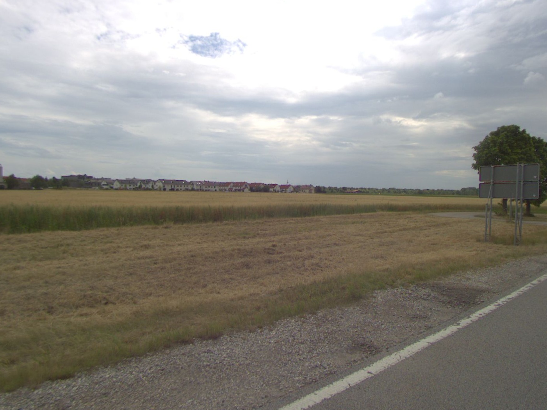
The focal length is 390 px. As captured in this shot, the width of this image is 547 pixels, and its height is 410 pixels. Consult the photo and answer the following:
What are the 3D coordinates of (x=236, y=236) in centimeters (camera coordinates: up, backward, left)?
(-112, -1456, 140)

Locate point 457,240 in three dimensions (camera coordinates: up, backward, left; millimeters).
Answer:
(-1309, -14557, -6963)

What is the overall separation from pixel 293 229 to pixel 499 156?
26.3 meters

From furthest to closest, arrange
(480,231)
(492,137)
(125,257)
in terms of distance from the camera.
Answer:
1. (492,137)
2. (480,231)
3. (125,257)

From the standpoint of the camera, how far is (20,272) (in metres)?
7.72

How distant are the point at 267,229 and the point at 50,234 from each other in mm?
8487

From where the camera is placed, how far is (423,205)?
47.3 meters

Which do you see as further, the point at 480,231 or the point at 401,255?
the point at 480,231

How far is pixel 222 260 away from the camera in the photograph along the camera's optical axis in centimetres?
932

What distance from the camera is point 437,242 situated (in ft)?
47.0

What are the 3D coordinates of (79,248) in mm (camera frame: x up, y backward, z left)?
(-1180, -10981, 5457)

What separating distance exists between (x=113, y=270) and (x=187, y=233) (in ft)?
22.3

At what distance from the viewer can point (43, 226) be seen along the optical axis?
1525 cm

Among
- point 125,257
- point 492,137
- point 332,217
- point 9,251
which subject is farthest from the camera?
point 492,137

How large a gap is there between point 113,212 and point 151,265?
1030 cm

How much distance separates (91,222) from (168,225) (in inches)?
124

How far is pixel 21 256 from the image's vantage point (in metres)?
9.51

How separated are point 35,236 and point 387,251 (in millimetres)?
11105

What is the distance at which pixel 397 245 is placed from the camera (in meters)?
13.0

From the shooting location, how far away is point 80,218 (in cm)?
1648

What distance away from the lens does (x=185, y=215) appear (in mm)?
20774

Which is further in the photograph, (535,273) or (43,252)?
(43,252)

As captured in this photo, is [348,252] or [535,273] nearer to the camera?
[535,273]
